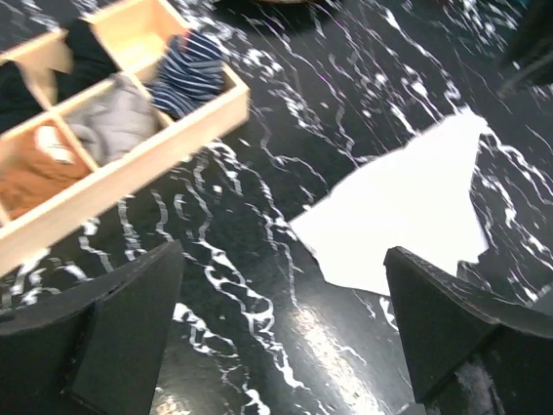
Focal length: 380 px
what is distance of the spot at [513, 156] to the camera

Approx. 42.2 centimetres.

Who's farther from the camera here, the spot at [56, 340] or the spot at [101, 149]?

The spot at [101, 149].

Report the point-to-point distance between the spot at [513, 156] and the spot at [56, 340].

Approx. 47.8 centimetres.

Let me know the depth of the spot at [324, 156].

Approx. 40.1 centimetres.

